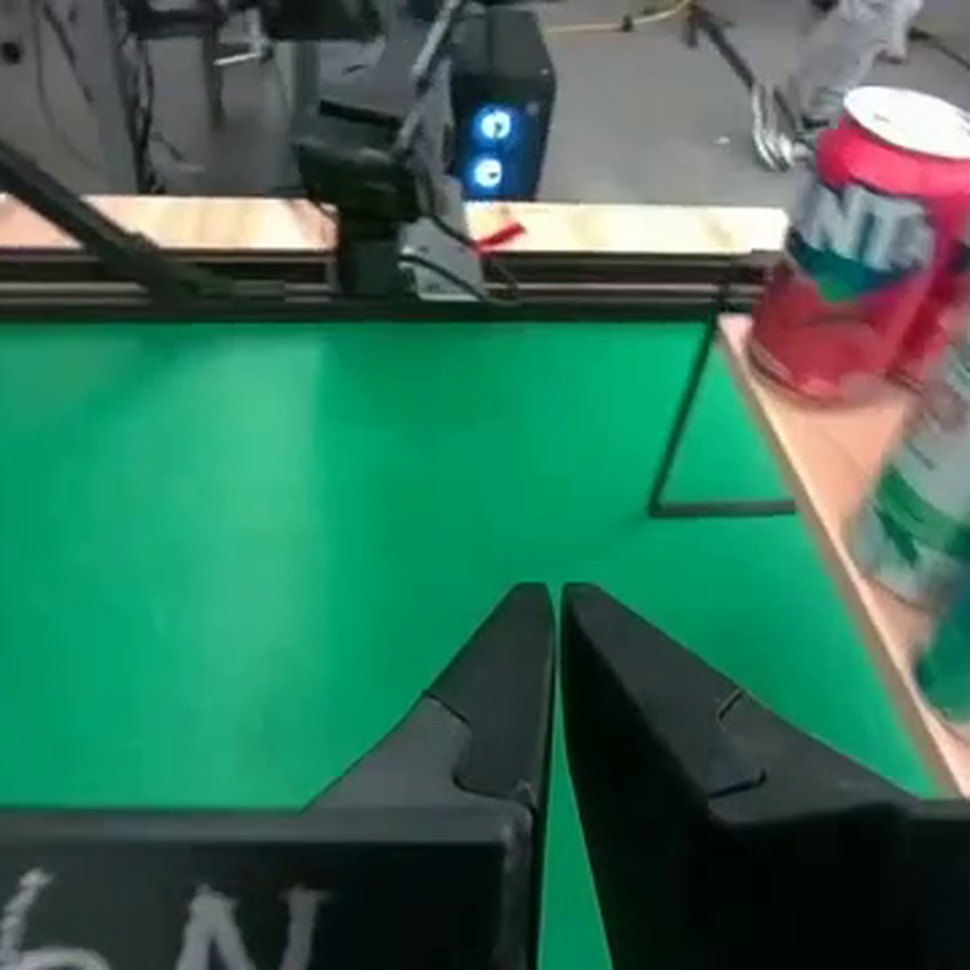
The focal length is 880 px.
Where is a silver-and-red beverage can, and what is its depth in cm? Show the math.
Location: (890, 200)
Opposite edges: (795, 204), (931, 281)
Size in pixels = sqrt((931 - 795)^2 + (281 - 204)^2) = 156 px
True size ≈ 6.1 cm
Distance = focal length * true size / size in pixels = 880 * 6.1 / 156 = 34.4 cm
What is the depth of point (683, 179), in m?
2.490
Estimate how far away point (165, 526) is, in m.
0.501
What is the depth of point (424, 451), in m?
0.563
